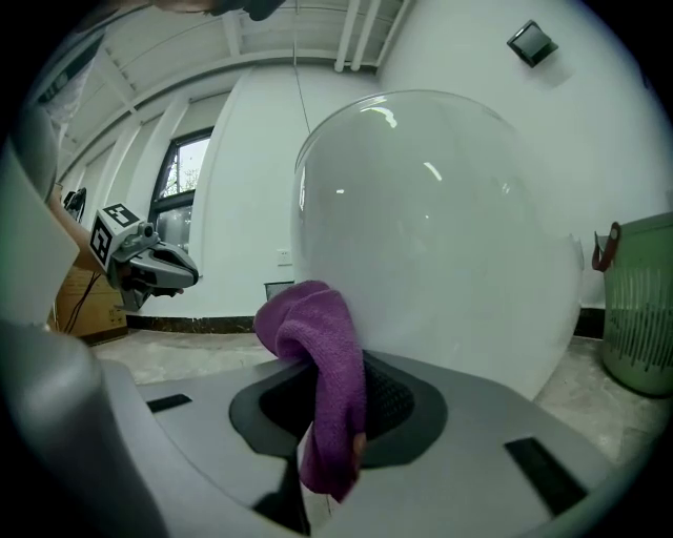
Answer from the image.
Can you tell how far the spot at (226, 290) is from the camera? 32.9 in
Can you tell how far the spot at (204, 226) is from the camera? 32.8 in
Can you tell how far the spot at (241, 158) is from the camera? 35.2 in
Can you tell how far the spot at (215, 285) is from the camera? 32.5 in
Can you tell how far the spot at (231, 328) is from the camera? 31.1 in
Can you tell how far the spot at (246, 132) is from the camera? 35.8 in
